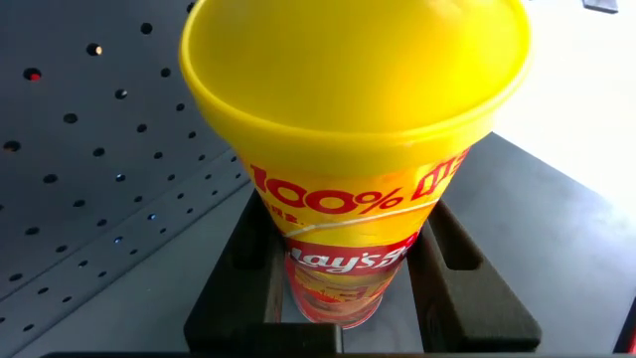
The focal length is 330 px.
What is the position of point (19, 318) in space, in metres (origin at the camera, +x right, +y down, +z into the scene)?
(-0.189, 0.084, 0.206)

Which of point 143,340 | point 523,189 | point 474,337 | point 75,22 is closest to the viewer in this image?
point 474,337

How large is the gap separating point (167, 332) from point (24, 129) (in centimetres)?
15.2

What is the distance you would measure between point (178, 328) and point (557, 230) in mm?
314

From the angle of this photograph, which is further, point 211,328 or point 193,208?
point 193,208

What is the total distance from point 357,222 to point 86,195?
0.622 ft

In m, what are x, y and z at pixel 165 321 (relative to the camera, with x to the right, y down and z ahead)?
(-0.108, 0.096, 0.230)

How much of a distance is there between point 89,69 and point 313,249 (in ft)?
0.512

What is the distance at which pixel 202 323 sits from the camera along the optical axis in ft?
0.224

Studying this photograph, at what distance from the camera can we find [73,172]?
0.185 m

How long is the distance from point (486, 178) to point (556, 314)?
125 millimetres

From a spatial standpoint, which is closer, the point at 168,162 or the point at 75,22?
the point at 75,22

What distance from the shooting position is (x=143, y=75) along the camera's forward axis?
18.1cm

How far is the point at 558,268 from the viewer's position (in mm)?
253

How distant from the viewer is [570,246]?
264 millimetres

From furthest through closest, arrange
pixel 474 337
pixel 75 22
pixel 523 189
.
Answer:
1. pixel 523 189
2. pixel 75 22
3. pixel 474 337

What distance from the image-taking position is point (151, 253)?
0.849 feet

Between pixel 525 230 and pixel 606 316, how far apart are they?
7.6cm

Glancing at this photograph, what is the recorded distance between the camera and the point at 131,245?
23.8cm

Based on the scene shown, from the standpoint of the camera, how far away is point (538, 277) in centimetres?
24.9

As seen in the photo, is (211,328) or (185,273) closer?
(211,328)

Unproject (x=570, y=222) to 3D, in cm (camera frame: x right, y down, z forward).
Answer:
(22.1, 3.1, 27.8)

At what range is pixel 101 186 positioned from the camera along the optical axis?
200mm
